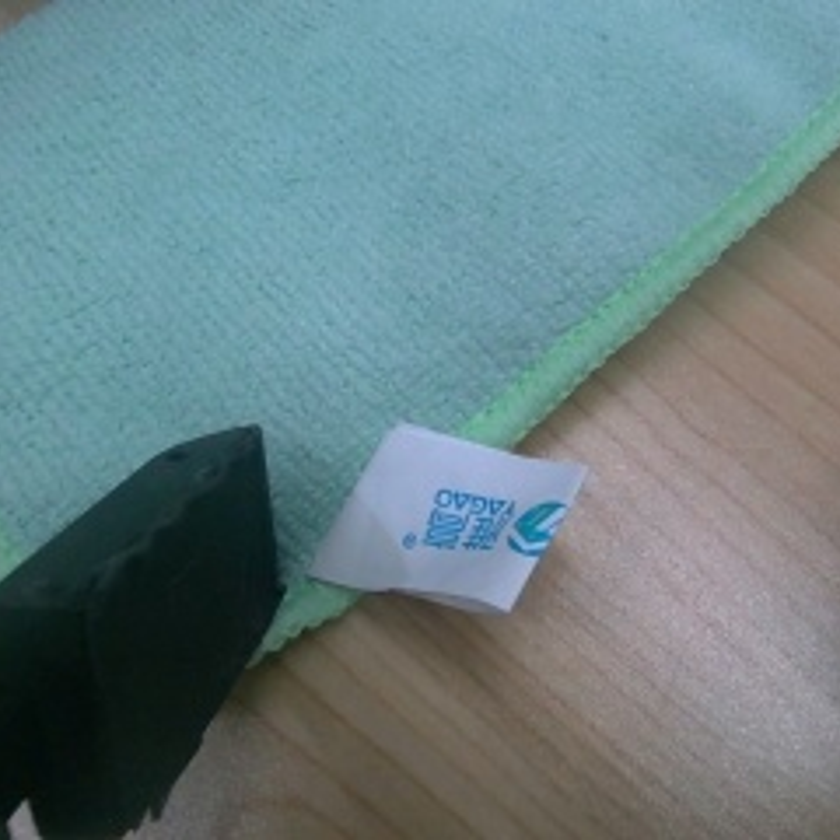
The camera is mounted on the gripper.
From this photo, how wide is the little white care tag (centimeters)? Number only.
2.7

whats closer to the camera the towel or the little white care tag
little white care tag

